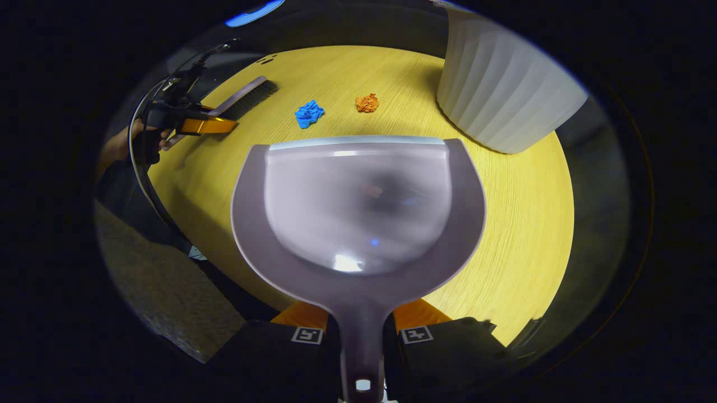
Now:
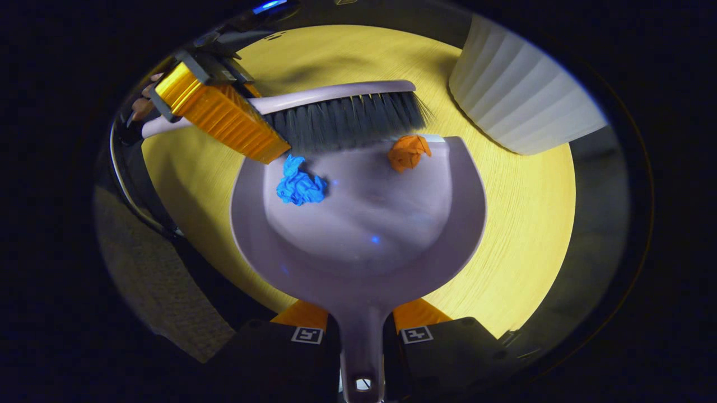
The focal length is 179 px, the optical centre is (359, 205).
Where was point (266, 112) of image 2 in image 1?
moved
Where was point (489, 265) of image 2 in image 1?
[499, 257]
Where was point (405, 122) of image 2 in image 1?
moved
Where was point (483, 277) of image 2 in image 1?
[495, 270]
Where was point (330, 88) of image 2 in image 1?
moved
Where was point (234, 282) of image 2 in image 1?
[257, 298]
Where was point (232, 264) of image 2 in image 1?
[255, 281]
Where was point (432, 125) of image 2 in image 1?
hidden
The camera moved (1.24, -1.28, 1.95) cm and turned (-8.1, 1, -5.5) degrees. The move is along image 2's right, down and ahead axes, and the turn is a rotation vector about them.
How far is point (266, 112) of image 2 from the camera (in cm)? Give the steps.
In image 1: it moved, so can't triangulate
Depth by eye ~ 9.8 cm
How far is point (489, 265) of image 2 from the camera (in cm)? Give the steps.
In image 1: (499, 257)
Lens distortion: too large to triangulate
Depth by eye ~ 15.7 cm
